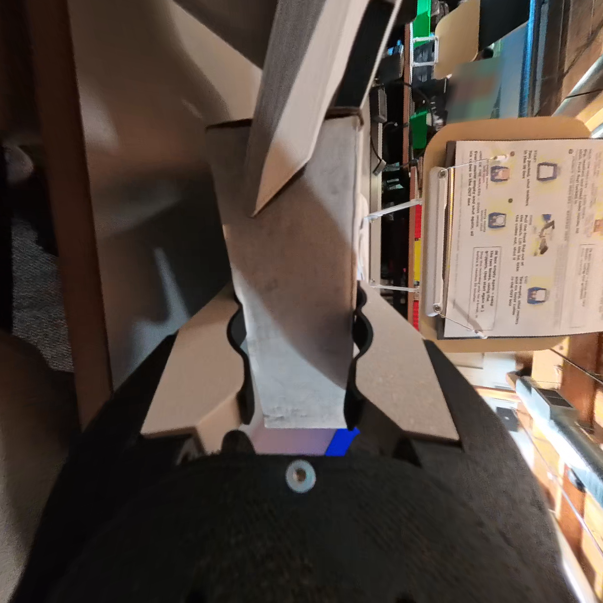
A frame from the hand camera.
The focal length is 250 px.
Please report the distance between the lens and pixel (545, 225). It's about 370 millimetres away.
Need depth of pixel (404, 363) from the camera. The depth is 80 millimetres.
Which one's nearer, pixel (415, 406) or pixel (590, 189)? I'd say pixel (415, 406).
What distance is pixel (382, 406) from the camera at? 67 millimetres or so.
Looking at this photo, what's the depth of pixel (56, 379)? Somewhere near 149 millimetres.
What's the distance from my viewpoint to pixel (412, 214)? I'd say 1689 millimetres.
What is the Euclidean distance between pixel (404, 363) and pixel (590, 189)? About 517 millimetres, straight-line.
